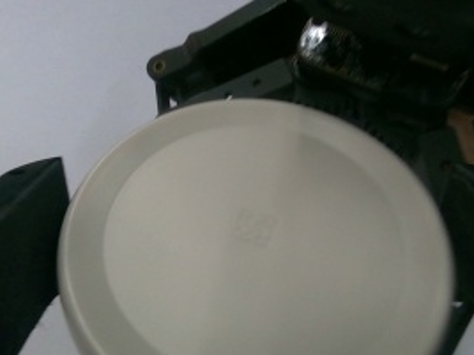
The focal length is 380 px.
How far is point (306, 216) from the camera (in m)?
0.078
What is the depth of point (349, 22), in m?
0.103
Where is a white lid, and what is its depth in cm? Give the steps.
Position in the image: (253, 258)
Endpoints: (61, 262), (450, 262)
Apparent size = 450 - 61 = 389 px
Physical size: about 7.3 cm
Depth = focal length * physical size / apparent size = 380 * 7.3 / 389 = 7.1 cm
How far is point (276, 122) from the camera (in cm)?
9.0
